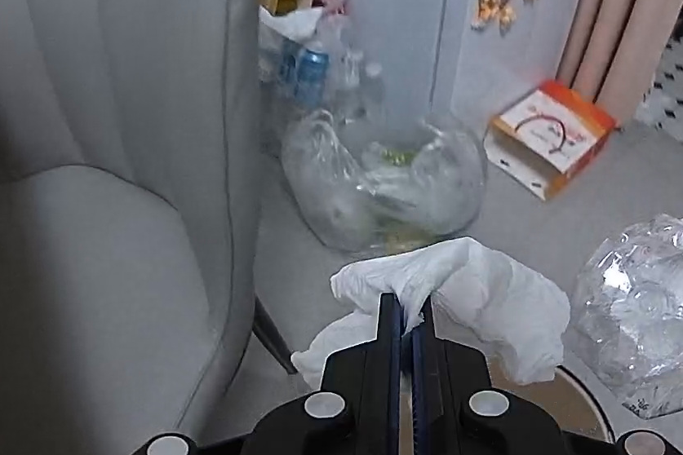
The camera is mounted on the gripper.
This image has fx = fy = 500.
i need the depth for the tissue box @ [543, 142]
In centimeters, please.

About 109.0 cm

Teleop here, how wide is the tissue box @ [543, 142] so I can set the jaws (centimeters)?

About 22.6 cm

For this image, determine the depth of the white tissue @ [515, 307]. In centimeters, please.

About 13.2 cm

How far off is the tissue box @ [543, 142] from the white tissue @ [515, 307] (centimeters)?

About 100.7 cm

